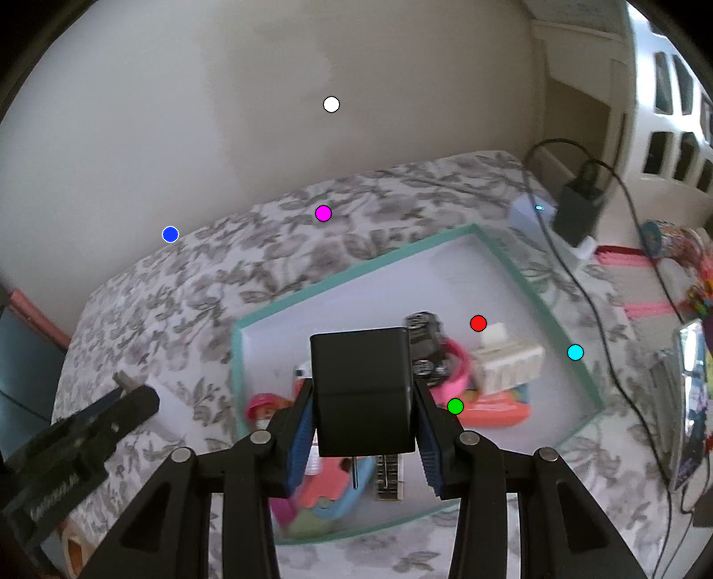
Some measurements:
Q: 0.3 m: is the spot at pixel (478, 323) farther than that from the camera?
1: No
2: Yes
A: 1
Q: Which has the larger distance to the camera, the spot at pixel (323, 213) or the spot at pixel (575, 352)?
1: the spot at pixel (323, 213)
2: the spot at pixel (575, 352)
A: 1
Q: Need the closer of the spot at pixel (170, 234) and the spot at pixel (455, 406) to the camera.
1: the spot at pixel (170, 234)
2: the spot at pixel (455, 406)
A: 2
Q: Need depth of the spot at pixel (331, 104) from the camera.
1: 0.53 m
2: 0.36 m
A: 2
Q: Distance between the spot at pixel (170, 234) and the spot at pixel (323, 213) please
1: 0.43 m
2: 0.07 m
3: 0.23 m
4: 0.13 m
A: 1
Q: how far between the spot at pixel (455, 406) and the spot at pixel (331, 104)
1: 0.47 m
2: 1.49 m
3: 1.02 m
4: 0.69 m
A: 1
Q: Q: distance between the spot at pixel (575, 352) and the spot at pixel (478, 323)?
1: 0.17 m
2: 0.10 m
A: 2
